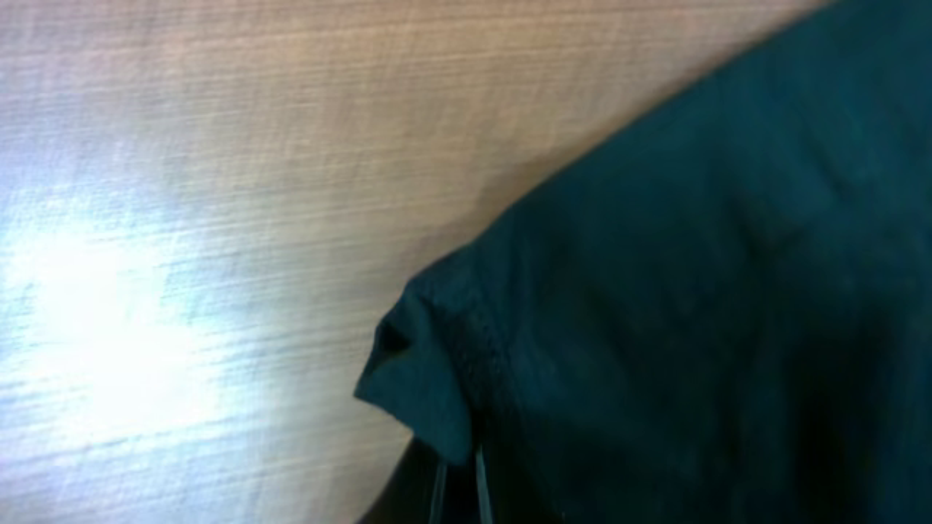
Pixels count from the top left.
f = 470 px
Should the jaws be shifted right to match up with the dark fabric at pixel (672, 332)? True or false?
true

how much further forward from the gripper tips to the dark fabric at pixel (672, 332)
2.5 centimeters

